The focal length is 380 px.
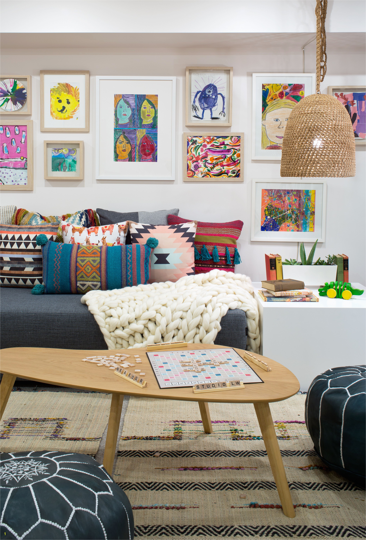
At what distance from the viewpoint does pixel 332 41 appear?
253cm

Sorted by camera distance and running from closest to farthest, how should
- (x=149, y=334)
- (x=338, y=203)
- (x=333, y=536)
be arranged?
(x=333, y=536) < (x=149, y=334) < (x=338, y=203)

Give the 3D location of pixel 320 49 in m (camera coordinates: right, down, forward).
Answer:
(0.76, -1.23, 2.11)

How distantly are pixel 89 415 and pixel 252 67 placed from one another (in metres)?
2.47

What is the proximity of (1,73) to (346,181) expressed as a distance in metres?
2.60

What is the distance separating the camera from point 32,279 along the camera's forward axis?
2.27 m

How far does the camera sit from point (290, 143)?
6.57 ft

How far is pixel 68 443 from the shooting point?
1456mm

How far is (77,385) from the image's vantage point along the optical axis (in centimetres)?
111

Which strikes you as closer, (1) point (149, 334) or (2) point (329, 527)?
(2) point (329, 527)

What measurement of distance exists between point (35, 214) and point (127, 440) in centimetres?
168

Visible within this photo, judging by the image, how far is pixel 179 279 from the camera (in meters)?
2.19

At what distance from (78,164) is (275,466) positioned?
2333 millimetres

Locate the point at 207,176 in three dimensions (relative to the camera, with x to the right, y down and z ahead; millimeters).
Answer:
(172, -668, 2715)

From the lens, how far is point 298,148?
77.2 inches

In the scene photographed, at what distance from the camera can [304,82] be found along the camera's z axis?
2.66 m

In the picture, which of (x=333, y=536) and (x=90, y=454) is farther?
(x=90, y=454)

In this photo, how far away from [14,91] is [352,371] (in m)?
2.79

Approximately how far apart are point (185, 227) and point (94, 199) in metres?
0.80

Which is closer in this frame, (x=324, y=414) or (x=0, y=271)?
(x=324, y=414)

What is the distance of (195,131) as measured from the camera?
2.71 metres

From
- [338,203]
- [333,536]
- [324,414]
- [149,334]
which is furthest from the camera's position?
[338,203]

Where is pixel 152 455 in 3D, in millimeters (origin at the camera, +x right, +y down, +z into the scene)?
(-111, 687, 1400)
